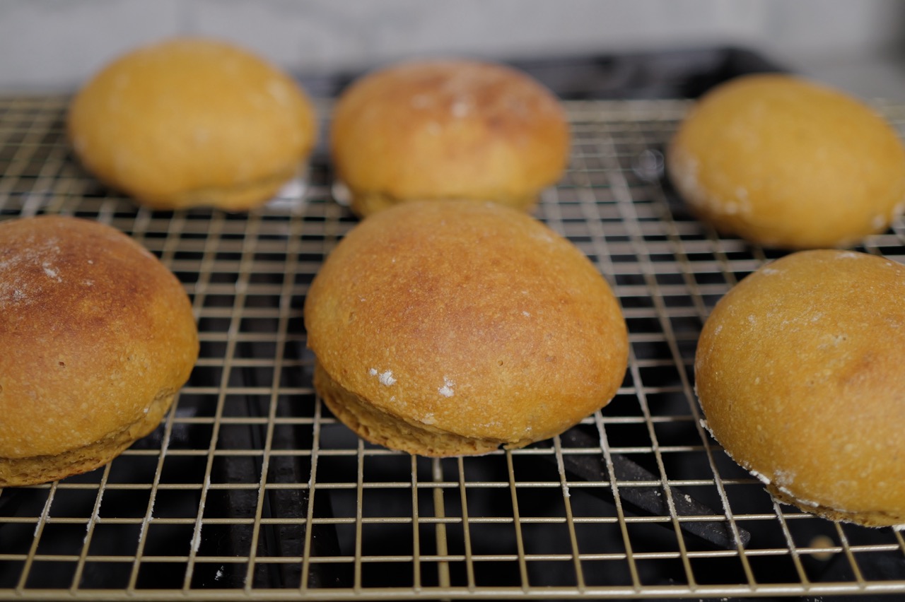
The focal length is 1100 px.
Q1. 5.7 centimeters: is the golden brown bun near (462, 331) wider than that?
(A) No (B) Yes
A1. (B) Yes

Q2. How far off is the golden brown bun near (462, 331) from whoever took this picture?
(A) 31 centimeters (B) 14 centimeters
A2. (A) 31 centimeters

